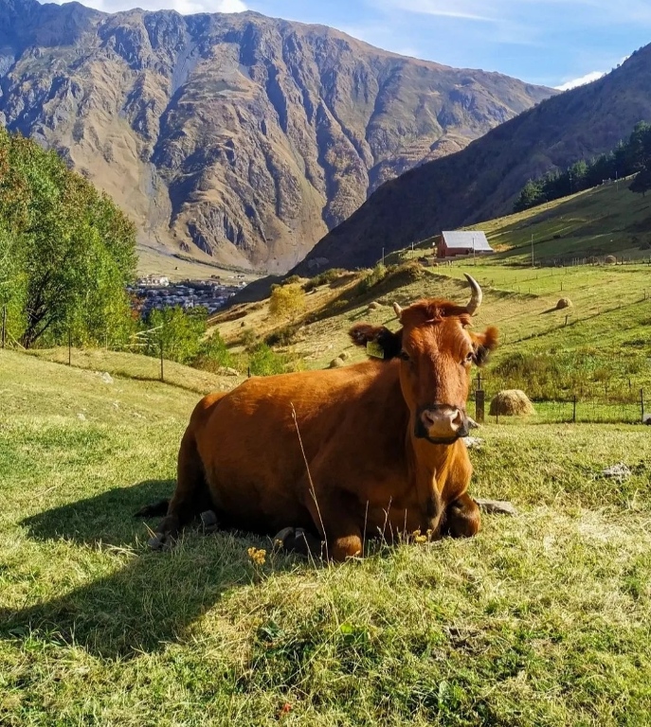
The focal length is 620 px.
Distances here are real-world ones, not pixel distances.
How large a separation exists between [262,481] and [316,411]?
1121 mm

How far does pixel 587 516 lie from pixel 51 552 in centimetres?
670

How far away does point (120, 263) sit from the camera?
63.7 m

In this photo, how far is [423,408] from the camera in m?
5.44

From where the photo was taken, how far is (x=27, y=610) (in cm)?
550

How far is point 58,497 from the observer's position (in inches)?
391

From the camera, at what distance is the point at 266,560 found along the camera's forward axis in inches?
251

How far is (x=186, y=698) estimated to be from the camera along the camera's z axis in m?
4.38

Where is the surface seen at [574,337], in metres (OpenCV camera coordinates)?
(17.40, -1.82, 43.00)

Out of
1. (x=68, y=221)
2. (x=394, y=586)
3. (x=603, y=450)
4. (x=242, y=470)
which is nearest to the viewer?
(x=394, y=586)

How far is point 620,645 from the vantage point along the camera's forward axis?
4.73 m

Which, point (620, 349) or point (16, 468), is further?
point (620, 349)

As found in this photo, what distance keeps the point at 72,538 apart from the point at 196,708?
4.07 m

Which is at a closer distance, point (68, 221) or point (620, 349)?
point (620, 349)

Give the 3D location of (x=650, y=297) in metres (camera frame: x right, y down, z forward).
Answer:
(24.78, -5.02, 46.97)

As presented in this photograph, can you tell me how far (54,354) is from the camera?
38312mm

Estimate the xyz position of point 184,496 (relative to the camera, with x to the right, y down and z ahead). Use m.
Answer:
(-1.98, 1.87, 8.66)

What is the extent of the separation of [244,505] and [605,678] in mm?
4817

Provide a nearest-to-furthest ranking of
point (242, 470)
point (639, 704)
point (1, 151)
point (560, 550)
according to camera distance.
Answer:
point (639, 704)
point (560, 550)
point (242, 470)
point (1, 151)

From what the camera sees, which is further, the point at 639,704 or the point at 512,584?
the point at 512,584

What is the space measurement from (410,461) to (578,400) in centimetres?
2729

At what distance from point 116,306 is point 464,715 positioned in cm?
5297

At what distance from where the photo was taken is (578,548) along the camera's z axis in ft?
21.6
